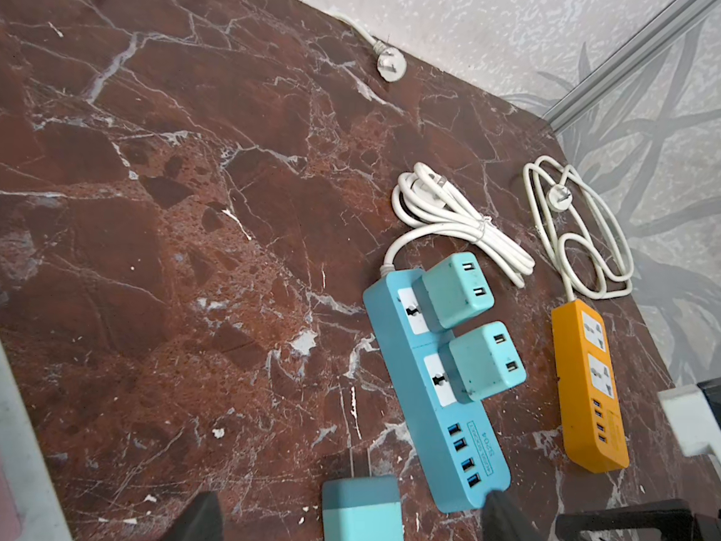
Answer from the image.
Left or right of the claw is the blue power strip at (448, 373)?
Right

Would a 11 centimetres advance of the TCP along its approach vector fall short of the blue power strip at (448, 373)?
Yes

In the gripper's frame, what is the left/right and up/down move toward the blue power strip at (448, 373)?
6.9 centimetres right and 10.8 centimetres down

